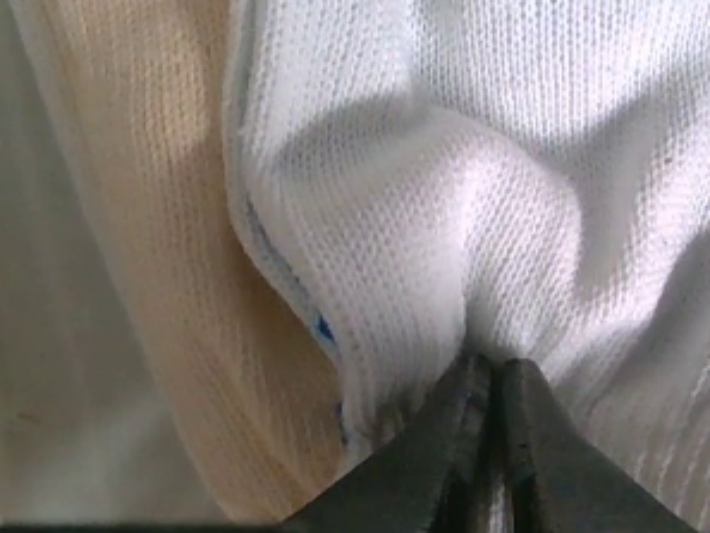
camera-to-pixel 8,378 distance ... 6.2 inches
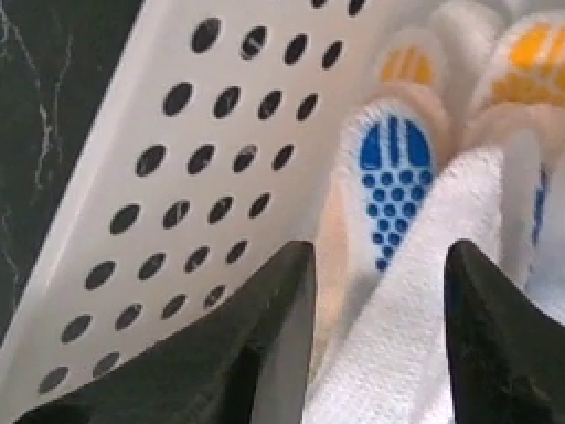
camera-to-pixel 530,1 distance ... 8.1 inches
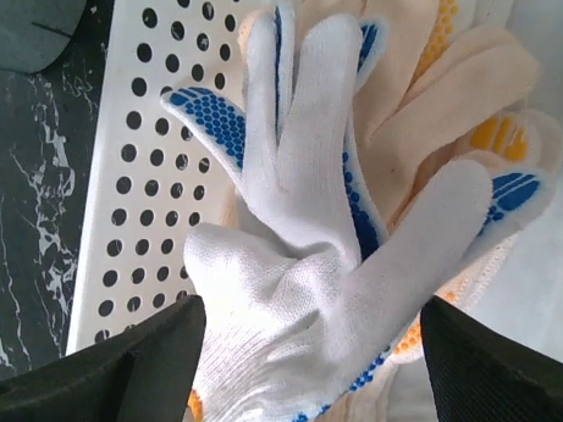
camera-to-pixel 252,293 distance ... 7.5 inches
